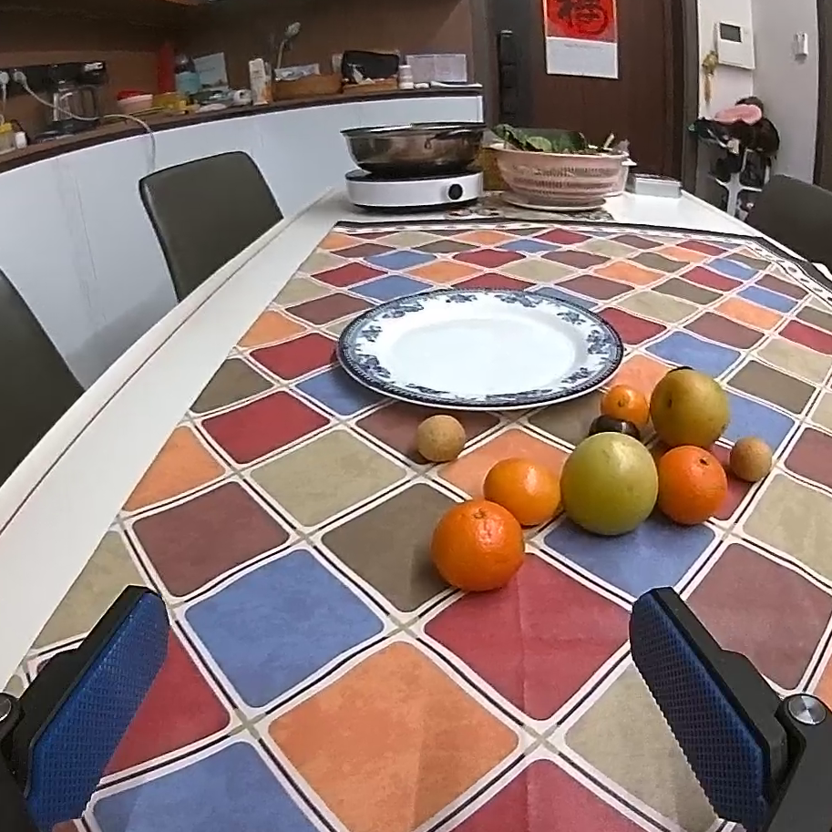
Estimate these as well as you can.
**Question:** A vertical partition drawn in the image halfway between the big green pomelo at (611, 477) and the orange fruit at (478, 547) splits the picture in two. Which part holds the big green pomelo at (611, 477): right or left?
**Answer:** right

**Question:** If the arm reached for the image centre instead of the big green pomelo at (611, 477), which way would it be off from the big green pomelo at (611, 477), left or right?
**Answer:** left

